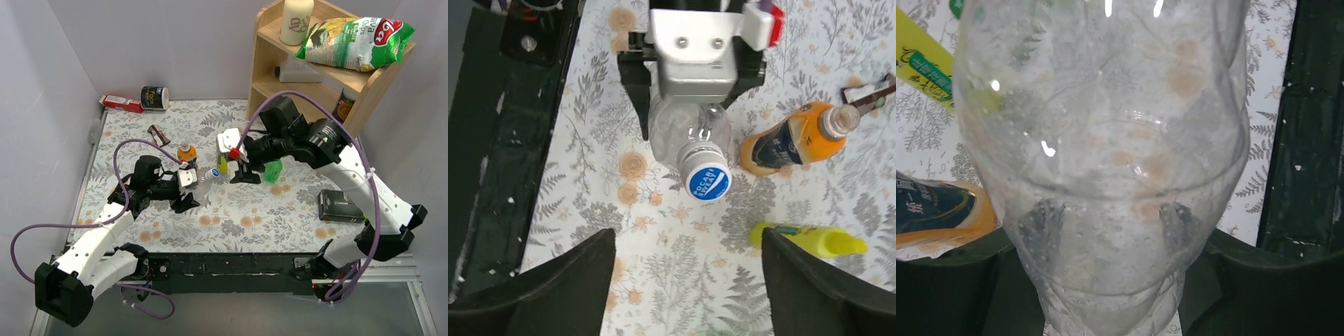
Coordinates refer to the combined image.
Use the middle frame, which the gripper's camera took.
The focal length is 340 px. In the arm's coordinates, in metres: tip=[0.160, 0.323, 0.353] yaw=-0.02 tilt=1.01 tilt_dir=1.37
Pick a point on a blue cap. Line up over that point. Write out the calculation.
Blue cap: pixel (708, 178)
Where the gripper would land: (625, 232)
Offset right in the picture ≈ 0.025 m
Offset up in the picture ≈ 0.035 m
Picture right, in the arm's axes = (cos(yaw), sin(yaw)) = (cos(-0.02), sin(-0.02)) = (1.000, -0.020)
Picture up, in the arm's axes = (-sin(yaw), cos(yaw)) = (0.020, 1.000)
Move = offset right * picture right + offset up * picture up = 0.025 * (1.000, -0.020) + 0.035 * (0.020, 1.000) = (0.026, 0.035) m
New position = tip + move = (0.160, 0.323) + (0.026, 0.035) = (0.186, 0.358) m
Distance to move = sqrt(0.026^2 + 0.035^2) = 0.044 m
Already lined up (within 0.02 m)? 0.044 >= 0.02, so no
